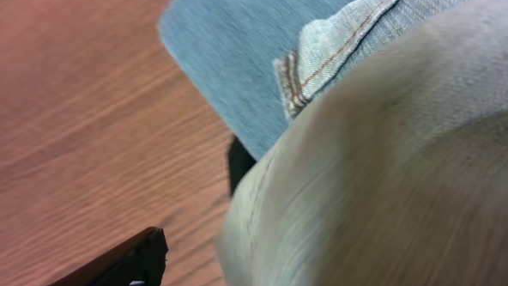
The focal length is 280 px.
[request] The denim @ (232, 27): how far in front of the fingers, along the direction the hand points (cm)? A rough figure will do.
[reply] Estimated 8 cm.
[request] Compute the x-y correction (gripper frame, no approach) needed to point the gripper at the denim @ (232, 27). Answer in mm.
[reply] It's 21 mm left and 65 mm up in the gripper's frame.
